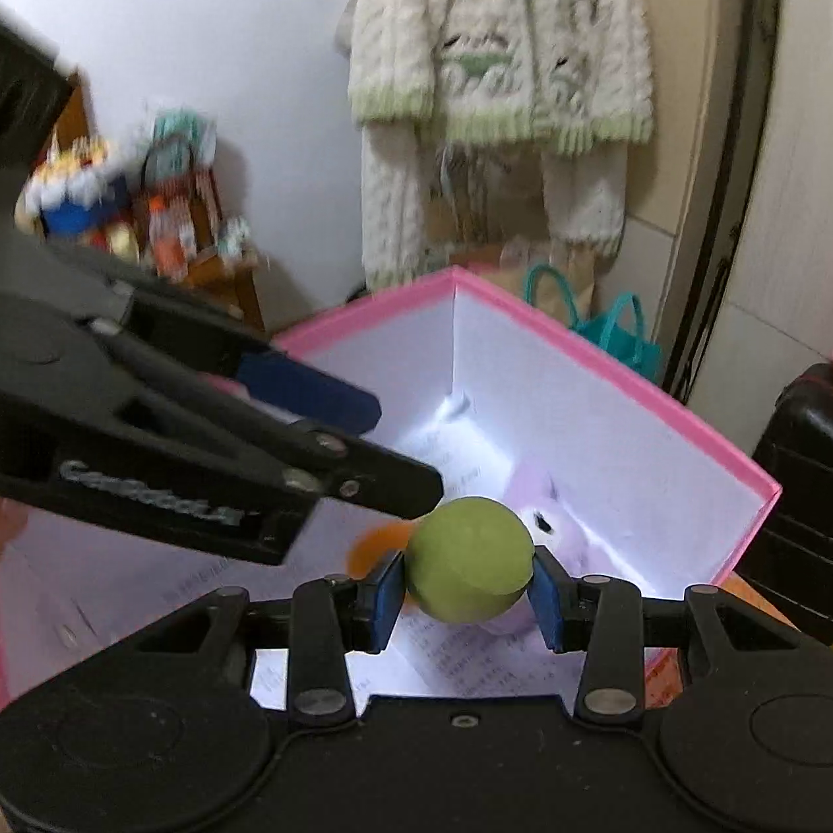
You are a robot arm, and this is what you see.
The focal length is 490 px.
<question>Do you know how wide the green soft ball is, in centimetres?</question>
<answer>3.6 centimetres</answer>
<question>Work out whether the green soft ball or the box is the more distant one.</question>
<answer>the box</answer>
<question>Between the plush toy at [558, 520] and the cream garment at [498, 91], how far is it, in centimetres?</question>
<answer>71.2 centimetres</answer>
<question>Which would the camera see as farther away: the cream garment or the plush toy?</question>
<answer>the cream garment</answer>
